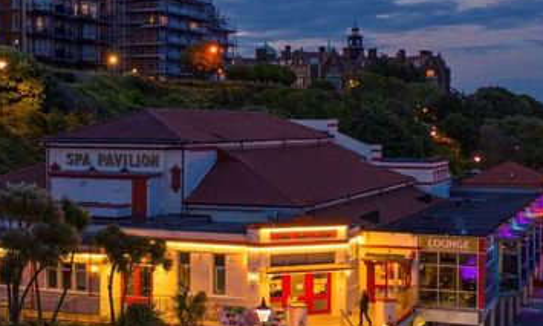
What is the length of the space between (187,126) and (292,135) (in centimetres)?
922

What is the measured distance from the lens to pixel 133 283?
32.4 metres

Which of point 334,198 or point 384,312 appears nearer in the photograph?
point 384,312

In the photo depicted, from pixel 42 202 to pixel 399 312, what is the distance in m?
13.0

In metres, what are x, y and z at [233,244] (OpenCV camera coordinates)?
(-1.27, 2.70, 30.91)

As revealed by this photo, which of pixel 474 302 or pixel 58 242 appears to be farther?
pixel 474 302

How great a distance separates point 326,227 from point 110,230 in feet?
24.8

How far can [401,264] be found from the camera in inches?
1349

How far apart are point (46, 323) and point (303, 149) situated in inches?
833

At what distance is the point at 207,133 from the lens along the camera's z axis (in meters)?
40.5

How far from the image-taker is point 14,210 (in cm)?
2777

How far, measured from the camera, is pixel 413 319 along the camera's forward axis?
34171 millimetres

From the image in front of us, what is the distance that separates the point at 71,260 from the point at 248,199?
762cm

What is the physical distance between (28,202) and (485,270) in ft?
55.3

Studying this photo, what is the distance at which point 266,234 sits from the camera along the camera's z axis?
100 ft

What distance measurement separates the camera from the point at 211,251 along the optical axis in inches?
1233

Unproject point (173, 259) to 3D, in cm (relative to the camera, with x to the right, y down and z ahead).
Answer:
(-336, 331, 3187)

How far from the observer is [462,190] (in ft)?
186

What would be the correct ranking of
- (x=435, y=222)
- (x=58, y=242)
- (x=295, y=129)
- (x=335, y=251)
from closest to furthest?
1. (x=58, y=242)
2. (x=335, y=251)
3. (x=435, y=222)
4. (x=295, y=129)

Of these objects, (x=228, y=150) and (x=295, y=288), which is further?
(x=228, y=150)

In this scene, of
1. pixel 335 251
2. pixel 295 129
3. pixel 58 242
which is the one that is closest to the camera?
pixel 58 242

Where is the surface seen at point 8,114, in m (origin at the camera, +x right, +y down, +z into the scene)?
(-18.94, -3.53, 66.85)

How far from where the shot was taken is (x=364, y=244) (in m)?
34.7
